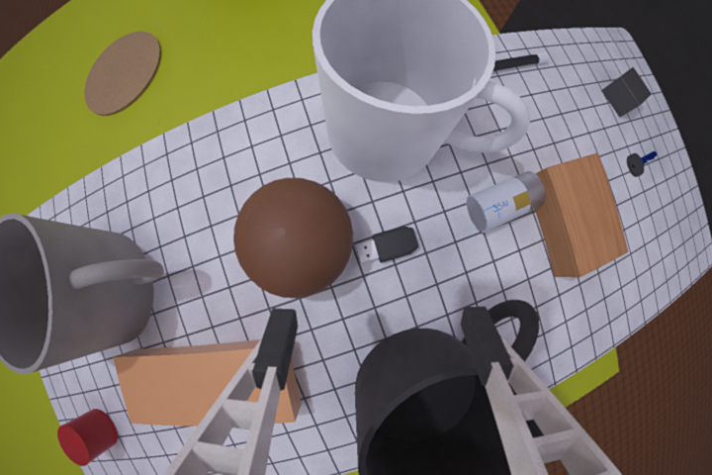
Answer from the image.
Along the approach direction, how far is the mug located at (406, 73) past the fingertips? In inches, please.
5.8 in.
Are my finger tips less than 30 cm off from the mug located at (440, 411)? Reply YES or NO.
YES.
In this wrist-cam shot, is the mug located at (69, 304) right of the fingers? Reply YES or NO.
NO.
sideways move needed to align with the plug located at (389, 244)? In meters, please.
Right: 0.011 m.
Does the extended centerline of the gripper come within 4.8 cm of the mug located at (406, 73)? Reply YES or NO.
NO.
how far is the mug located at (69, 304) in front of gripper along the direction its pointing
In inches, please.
0.4 in.
